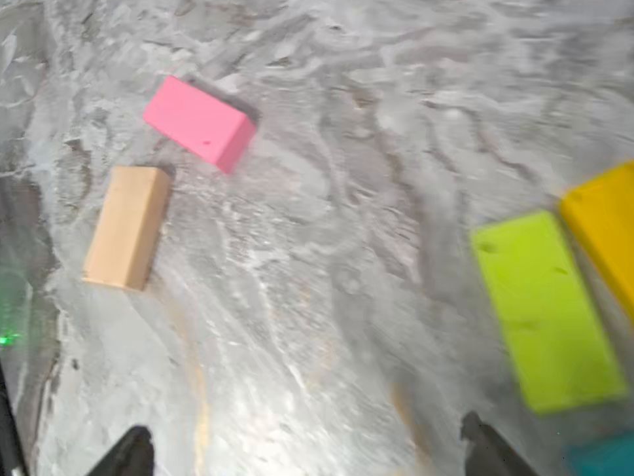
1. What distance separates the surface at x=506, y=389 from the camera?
16.8cm
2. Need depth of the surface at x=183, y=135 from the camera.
22.6cm
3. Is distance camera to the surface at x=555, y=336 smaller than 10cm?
No
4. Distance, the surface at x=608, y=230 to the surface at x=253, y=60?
18.5cm
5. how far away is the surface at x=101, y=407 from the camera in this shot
21.4cm
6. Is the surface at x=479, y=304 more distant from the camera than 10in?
No
